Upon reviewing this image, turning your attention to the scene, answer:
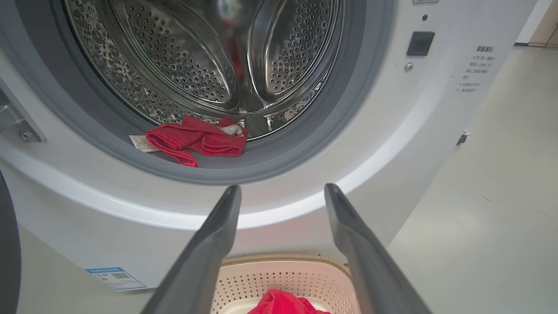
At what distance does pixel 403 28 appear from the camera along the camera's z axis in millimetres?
165

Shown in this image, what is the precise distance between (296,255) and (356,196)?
0.505ft

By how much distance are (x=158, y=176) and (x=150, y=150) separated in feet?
0.100

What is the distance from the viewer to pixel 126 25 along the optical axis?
0.424m

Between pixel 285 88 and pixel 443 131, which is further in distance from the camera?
pixel 285 88

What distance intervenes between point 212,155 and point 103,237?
179 millimetres

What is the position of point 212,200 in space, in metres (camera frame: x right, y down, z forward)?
(-0.088, 0.041, 0.280)

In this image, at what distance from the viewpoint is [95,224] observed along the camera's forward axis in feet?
0.824

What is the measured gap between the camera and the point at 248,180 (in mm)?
262

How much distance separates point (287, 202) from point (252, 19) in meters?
0.398

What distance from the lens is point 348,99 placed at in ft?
0.669

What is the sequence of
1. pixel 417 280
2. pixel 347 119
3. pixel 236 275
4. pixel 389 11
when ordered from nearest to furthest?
1. pixel 389 11
2. pixel 347 119
3. pixel 236 275
4. pixel 417 280

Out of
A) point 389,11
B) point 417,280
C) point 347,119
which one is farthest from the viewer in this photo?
point 417,280

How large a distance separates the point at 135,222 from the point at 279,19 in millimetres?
466

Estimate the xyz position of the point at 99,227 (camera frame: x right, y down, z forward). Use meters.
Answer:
(-0.221, 0.072, 0.256)

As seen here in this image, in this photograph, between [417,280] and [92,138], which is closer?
[92,138]

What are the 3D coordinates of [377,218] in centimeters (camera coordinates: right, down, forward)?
(15.0, 7.6, 32.9)

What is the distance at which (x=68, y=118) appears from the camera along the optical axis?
189mm

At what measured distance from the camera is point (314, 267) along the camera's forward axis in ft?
1.159

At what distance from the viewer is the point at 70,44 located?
0.200 meters

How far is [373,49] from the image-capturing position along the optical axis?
0.566 feet

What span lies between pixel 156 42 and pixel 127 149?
367mm

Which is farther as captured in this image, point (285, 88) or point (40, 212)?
point (285, 88)
